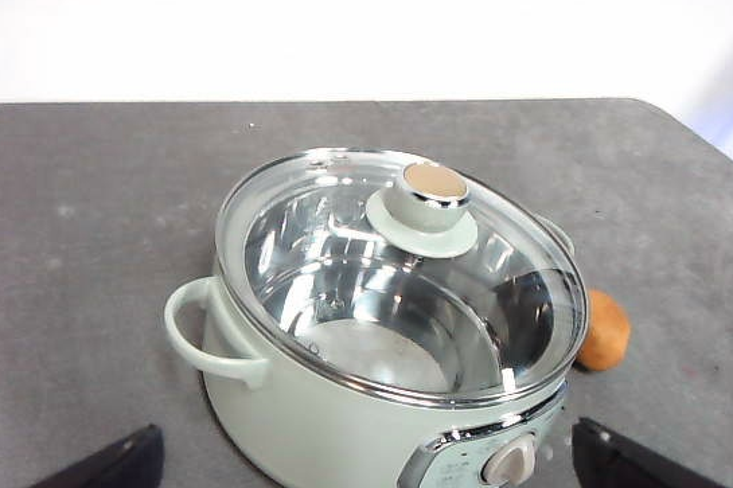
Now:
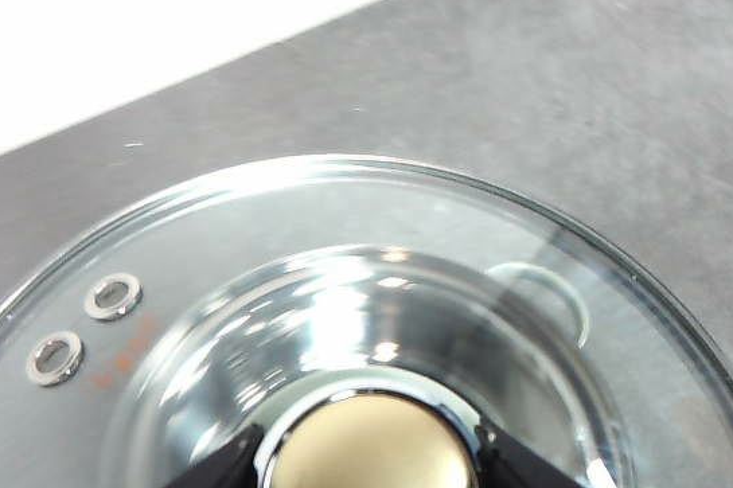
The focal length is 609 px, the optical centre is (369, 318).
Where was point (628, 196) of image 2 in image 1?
[618, 260]
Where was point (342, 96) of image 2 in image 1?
[414, 143]
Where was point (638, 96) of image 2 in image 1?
[638, 206]
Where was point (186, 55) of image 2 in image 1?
[307, 83]
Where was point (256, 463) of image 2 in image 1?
moved
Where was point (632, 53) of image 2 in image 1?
[640, 181]
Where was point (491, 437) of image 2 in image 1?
moved
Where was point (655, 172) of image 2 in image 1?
[642, 253]
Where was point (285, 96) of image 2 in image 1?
[372, 131]
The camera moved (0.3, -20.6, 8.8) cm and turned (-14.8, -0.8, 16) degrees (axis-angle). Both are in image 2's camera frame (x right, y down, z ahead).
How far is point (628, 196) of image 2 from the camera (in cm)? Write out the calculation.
Match in image 1: (618, 260)
Lens distortion: small
Without the rotation = (618, 260) rotated by (14.8, 0.8, -16) degrees = (597, 19)
Parallax in y = 19 - 196 = -177 px
Pixels from centre = 19 - 318 = -299 px
Depth = (focal length × move down - pixels from centre × move ahead) / parallax = (609 × (-20.6) - (-299) × 8.8) / (-177) = (-12545.4 - (-2631.2)) / (-177) = -9914.2 / (-177) = 56.0 cm
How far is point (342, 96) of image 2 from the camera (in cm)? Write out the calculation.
Match in image 1: (414, 143)
Lens distortion: small
Without the rotation = (414, 143) rotated by (14.8, 0.8, -16) degrees = (349, -52)
Parallax in y = -52 - 96 = -148 px
Pixels from centre = -52 - 318 = -370 px
Depth = (focal length × move down - pixels from centre × move ahead) / parallax = (609 × (-20.6) - (-370) × 8.8) / (-148) = (-12545.4 - (-3256)) / (-148) = -9289.4 / (-148) = 62.8 cm
